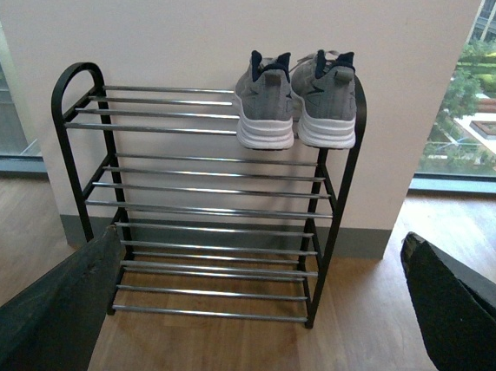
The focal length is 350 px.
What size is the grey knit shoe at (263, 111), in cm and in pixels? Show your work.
True size ~ 14.0 cm
Edge pixels: (262, 56), (264, 149)
Size in the image = sqrt((264 - 262)**2 + (149 - 56)**2) = 93 px
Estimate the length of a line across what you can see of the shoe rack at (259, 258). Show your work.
True size ~ 50.4 cm
Edge pixels: (71, 188), (345, 204)
Size in the image = sqrt((345 - 71)**2 + (204 - 188)**2) = 274 px
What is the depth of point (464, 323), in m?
0.074
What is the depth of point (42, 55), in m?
0.672
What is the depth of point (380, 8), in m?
0.580
